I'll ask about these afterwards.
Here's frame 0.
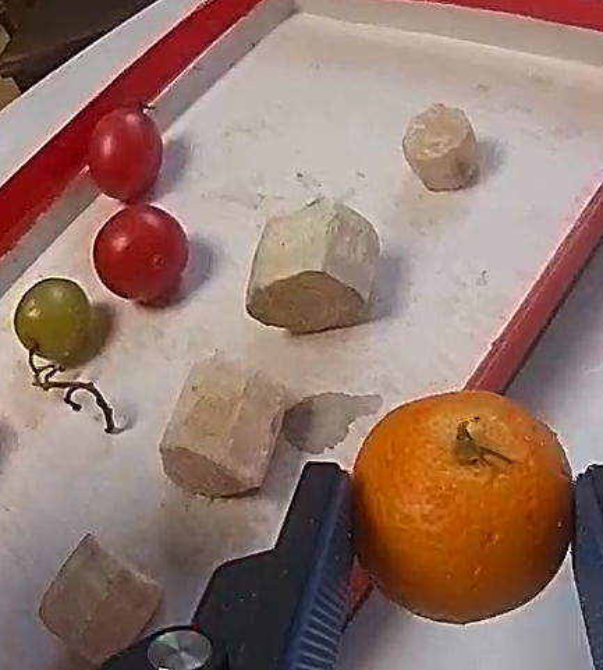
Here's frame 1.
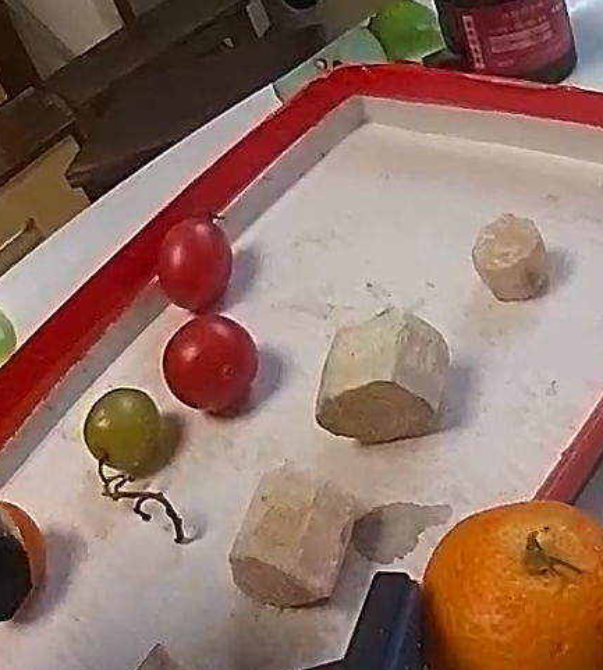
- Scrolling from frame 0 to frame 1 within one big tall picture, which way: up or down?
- Up.
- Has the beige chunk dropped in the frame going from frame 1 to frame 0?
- No.
